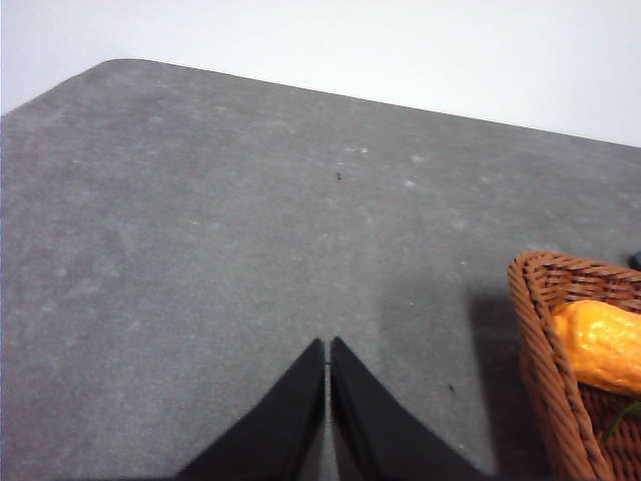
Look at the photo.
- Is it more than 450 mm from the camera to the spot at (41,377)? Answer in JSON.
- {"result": false}
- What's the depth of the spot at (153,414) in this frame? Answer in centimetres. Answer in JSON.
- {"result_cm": 22.9}
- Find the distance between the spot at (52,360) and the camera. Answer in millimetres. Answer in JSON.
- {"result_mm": 244}
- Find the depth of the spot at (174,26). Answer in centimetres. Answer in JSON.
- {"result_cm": 68.0}
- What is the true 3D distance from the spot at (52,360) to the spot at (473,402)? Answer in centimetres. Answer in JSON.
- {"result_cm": 23.6}
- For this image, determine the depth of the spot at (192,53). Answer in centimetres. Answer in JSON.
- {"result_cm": 70.2}
